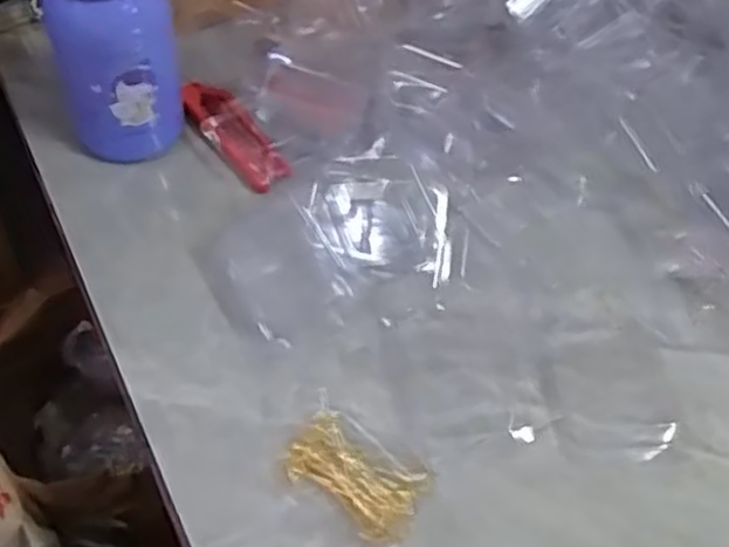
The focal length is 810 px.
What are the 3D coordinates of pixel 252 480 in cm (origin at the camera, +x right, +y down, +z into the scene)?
(-5.8, 10.7, 42.0)

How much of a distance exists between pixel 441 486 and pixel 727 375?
0.189 metres

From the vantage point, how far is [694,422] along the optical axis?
460 millimetres

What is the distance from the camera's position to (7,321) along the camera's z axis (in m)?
0.762

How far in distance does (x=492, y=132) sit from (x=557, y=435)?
209 millimetres

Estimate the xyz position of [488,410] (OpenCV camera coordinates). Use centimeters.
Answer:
(6.8, 7.5, 45.1)

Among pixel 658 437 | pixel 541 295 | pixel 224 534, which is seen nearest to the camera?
pixel 224 534

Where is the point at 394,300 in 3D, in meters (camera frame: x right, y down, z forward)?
(0.018, 0.016, 0.487)

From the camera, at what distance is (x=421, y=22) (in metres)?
0.602

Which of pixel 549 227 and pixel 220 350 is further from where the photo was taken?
pixel 549 227

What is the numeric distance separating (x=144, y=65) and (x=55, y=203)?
0.120m

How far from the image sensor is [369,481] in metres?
0.416

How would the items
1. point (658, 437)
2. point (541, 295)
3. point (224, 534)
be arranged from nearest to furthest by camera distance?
1. point (224, 534)
2. point (658, 437)
3. point (541, 295)

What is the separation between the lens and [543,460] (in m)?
0.438

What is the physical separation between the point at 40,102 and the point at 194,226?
0.187 m

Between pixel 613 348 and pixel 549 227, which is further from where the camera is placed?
pixel 549 227

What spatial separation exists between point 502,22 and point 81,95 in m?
0.307

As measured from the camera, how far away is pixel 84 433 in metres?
0.769

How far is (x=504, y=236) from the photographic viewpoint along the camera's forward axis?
536 millimetres

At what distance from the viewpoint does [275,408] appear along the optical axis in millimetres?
442

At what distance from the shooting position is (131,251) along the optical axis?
0.502 metres

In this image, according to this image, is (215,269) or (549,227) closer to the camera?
(215,269)

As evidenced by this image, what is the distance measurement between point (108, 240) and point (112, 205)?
0.109 feet
